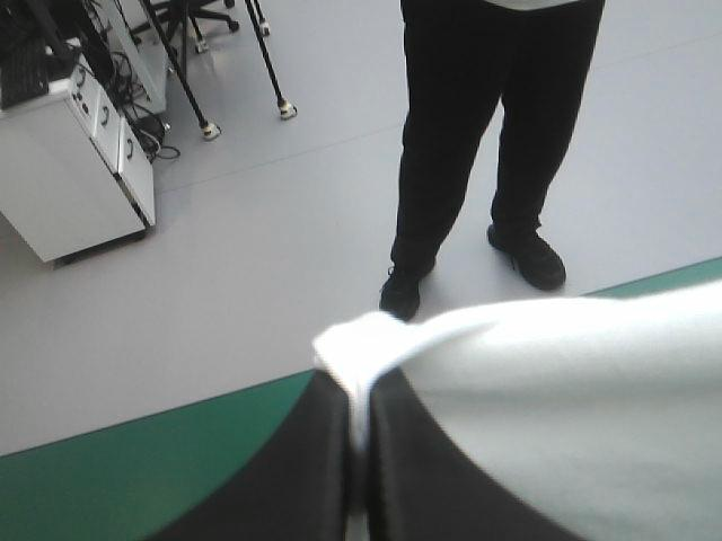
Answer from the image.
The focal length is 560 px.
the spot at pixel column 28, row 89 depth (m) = 1.63
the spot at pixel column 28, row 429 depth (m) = 1.64
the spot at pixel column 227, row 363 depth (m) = 1.64
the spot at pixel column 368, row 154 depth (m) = 2.22
